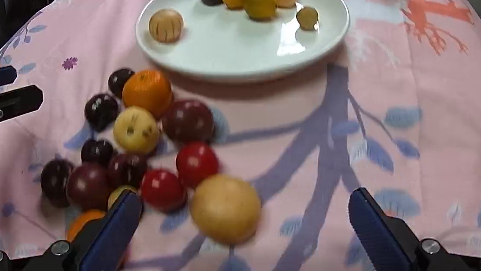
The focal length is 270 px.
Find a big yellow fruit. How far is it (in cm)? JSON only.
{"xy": [226, 205], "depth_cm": 15.2}
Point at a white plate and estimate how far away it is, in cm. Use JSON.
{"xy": [222, 45], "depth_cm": 29.3}
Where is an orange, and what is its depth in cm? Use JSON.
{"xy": [147, 90], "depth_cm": 21.7}
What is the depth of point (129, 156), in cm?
18.3
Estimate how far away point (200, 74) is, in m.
0.224
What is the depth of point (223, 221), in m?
0.148
